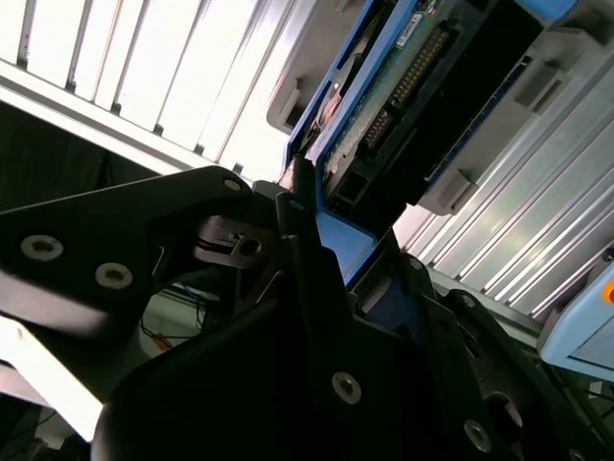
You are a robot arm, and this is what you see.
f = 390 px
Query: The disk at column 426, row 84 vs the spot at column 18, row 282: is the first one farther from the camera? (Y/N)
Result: Y.
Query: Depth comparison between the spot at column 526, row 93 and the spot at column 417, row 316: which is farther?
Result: spot at column 526, row 93
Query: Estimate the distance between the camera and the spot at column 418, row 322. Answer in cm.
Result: 9.5
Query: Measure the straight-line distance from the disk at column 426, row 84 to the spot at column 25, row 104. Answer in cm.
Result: 36.4
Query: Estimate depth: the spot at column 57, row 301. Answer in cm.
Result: 6.3
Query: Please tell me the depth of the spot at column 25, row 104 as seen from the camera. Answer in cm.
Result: 33.6
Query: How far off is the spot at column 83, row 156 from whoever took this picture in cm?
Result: 120.7
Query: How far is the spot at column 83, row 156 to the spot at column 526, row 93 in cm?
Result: 125.4
